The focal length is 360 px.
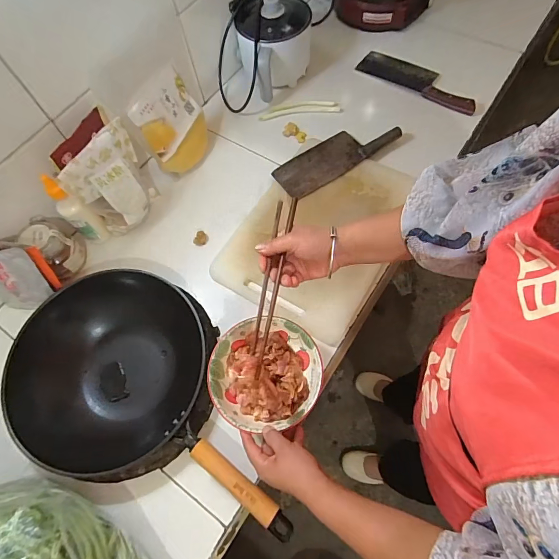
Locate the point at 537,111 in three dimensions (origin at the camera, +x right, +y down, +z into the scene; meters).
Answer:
(1.290, -0.842, 1.792)

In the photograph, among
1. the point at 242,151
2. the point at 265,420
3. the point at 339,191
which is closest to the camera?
the point at 265,420

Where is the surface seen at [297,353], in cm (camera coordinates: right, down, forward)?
(3.1, 12.4, 60.5)

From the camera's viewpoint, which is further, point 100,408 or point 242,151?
point 242,151

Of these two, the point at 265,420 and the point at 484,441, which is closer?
the point at 484,441

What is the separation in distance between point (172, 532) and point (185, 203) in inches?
23.46

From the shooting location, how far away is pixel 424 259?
429mm

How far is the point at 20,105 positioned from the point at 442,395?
2.454 feet

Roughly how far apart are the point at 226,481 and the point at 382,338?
2.975 feet

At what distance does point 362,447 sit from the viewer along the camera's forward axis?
48.41 inches

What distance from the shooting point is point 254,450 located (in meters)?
0.50

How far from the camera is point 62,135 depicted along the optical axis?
0.63m

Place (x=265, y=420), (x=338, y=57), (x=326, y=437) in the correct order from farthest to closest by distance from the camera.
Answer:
(x=326, y=437) → (x=338, y=57) → (x=265, y=420)

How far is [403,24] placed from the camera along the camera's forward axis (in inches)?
35.34

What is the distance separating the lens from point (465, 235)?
386mm

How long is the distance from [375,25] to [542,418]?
999mm

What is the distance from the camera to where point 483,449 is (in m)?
0.28

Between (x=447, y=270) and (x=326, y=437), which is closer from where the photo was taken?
(x=447, y=270)

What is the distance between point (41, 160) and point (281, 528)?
695 mm

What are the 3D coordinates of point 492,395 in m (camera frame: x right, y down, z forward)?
(0.164, 0.090, 0.276)

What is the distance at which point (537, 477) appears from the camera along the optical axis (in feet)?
0.75

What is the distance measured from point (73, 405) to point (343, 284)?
1.624 feet

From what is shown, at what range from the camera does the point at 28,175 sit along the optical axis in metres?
0.62
